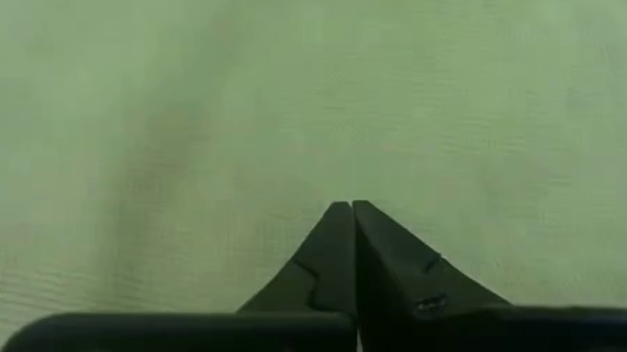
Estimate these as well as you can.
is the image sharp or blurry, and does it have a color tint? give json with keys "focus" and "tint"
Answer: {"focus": "blurry", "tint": "greenish"}
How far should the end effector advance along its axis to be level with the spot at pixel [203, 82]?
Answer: 40 millimetres
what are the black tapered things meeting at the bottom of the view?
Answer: gripper fingers
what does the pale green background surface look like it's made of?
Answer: some kind of woven fabric
